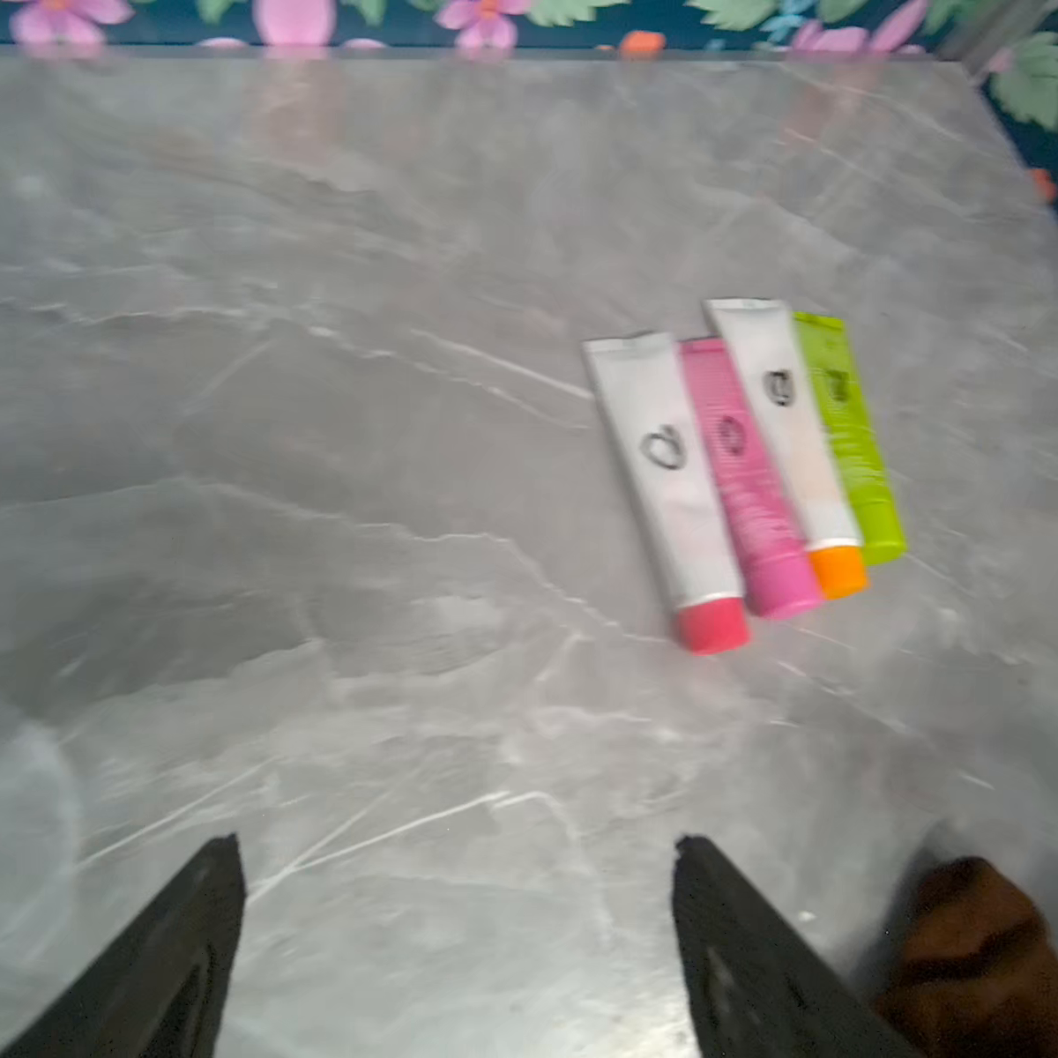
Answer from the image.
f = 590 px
Not the length, the width: how wide is the white toothpaste tube at <633, 365> (inches)?
Answer: 1.4 inches
What's the biggest dimension of the white toothpaste tube at <633, 365> (inches)?
Answer: 6.3 inches
Quick one: depth of the white toothpaste tube at <633, 365> (inches)?
Answer: 12.4 inches
